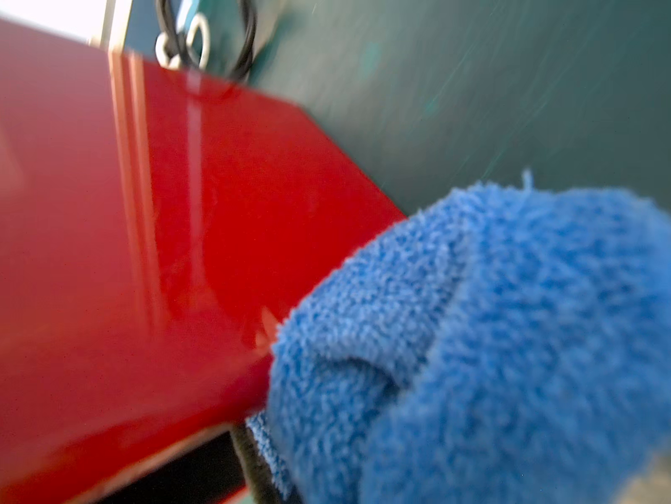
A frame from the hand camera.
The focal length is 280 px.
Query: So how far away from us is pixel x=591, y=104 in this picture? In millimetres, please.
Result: 90
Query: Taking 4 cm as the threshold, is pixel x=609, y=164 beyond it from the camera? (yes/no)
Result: yes
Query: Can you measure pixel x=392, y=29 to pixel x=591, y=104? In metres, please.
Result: 0.106
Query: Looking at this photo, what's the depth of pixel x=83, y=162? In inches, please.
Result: 3.7
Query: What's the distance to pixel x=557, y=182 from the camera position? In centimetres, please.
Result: 9.8
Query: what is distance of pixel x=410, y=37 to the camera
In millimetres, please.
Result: 142
